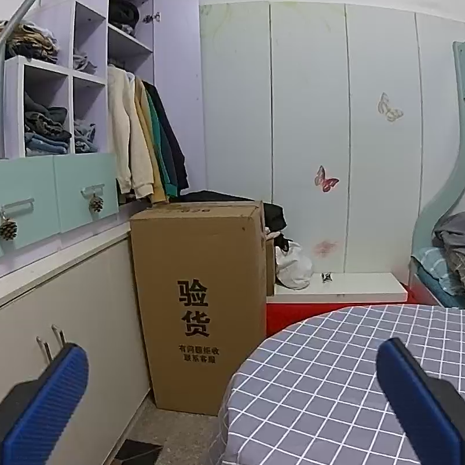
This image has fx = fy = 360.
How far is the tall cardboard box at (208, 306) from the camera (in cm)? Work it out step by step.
Physical size ≈ 47.4 cm
Edges: (139, 314), (265, 300)
Size in the image = √((265 - 139)² + (314 - 300)²) = 127 px
Depth = focal length · physical size / size in the image = 360 · 47.4 / 127 = 134.4 cm
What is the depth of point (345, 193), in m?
1.777
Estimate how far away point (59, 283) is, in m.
0.869
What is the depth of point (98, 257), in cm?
106.5
